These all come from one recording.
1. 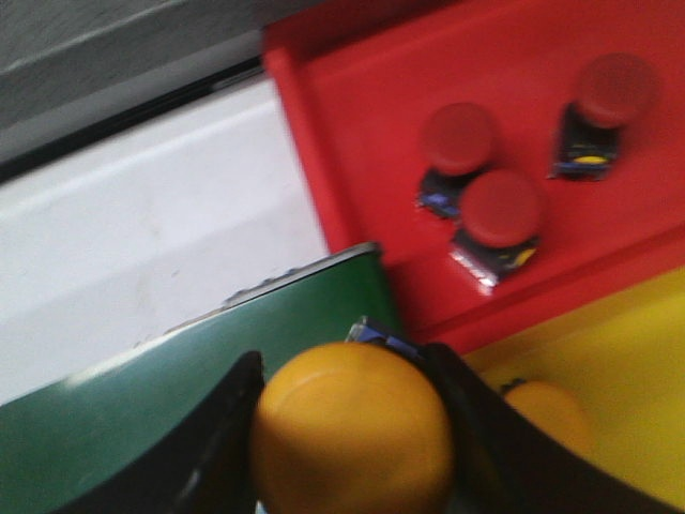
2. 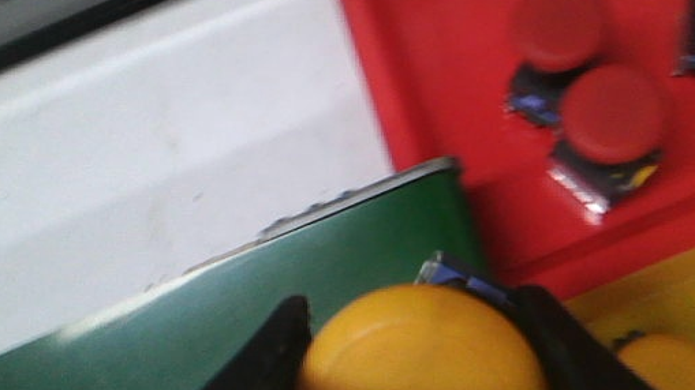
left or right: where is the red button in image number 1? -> right
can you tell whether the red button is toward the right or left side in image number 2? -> right
